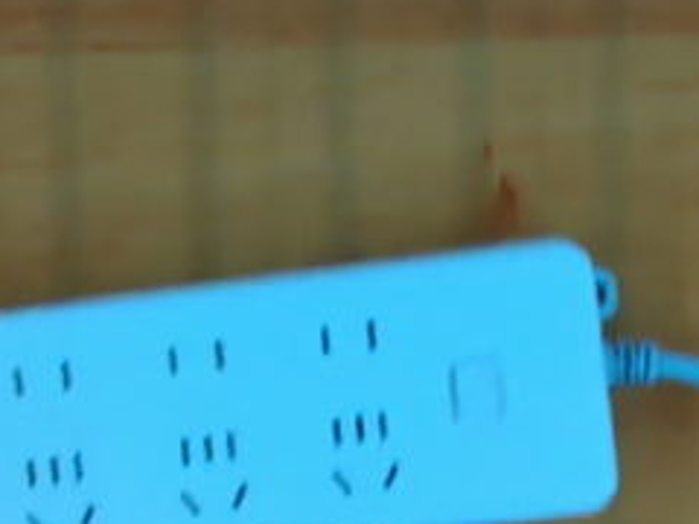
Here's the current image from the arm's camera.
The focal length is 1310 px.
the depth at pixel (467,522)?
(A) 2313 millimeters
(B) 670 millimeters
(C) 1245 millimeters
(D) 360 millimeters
D

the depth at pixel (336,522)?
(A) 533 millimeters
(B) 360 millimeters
B

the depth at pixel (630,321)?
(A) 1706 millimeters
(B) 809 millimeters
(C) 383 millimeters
C

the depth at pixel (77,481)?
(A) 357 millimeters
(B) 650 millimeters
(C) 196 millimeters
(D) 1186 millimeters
A

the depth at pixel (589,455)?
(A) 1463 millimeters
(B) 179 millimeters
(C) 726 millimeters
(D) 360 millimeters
D

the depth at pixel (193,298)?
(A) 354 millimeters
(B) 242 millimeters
A

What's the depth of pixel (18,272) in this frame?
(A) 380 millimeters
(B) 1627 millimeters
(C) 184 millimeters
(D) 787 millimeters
A

